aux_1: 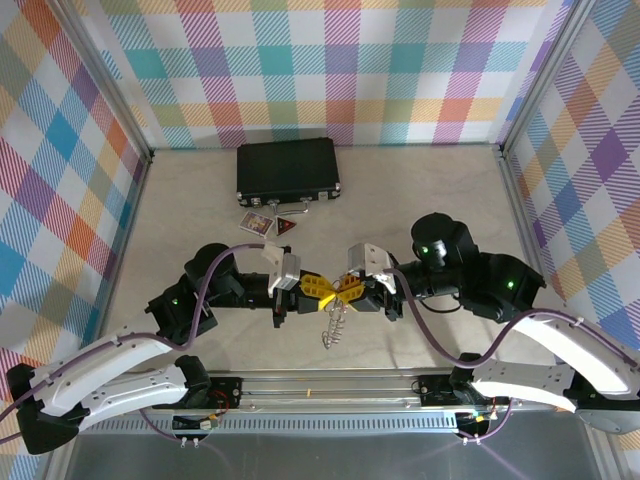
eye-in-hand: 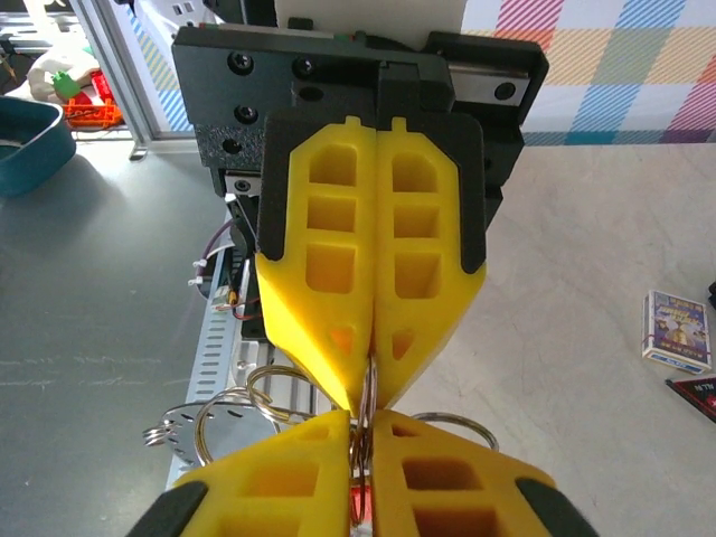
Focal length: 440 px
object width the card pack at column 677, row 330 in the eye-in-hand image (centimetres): 7
